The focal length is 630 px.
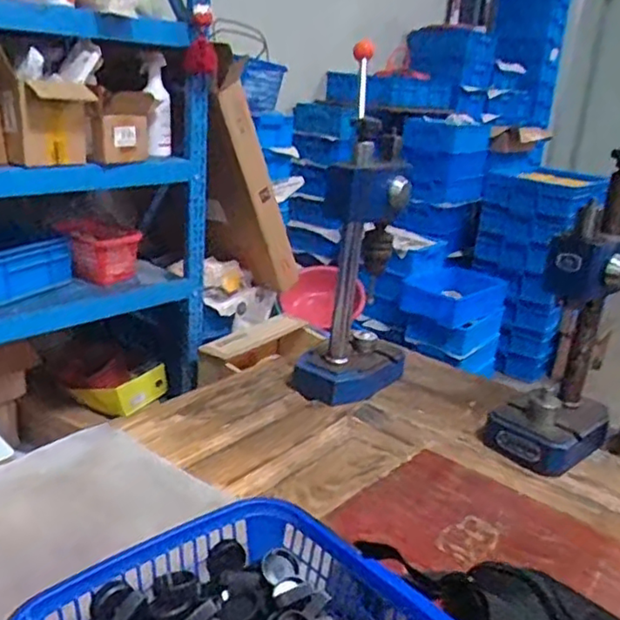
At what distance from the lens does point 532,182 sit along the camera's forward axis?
95.11 inches

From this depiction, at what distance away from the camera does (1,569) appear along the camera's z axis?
61.4 cm

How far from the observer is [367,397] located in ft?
3.28

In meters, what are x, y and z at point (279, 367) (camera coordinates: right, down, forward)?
(-0.052, 0.096, 1.063)

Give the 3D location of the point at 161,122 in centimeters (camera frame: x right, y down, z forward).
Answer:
(-33.3, -42.1, 141.6)

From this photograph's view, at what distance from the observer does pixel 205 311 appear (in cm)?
168.3

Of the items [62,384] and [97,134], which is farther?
[62,384]

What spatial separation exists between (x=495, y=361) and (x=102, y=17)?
1706 mm

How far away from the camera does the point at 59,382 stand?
1.65 metres

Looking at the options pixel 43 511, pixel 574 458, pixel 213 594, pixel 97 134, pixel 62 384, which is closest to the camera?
pixel 213 594

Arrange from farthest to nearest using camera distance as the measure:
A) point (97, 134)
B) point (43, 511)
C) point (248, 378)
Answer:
1. point (97, 134)
2. point (248, 378)
3. point (43, 511)

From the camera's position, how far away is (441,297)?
2.13 meters

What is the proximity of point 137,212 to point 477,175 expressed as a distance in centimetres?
139.5

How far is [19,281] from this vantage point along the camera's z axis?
1.33 m

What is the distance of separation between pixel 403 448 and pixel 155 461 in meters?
0.34

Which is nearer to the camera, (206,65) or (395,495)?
(395,495)

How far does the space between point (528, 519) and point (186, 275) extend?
1070 mm

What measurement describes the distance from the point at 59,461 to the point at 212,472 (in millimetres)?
182

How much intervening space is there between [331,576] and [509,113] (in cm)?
255.8

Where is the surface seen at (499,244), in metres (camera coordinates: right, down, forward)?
(0.735, -0.255, 2.451)

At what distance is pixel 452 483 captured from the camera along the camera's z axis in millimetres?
797

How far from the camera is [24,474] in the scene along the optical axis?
735 mm

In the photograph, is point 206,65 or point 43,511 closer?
point 43,511
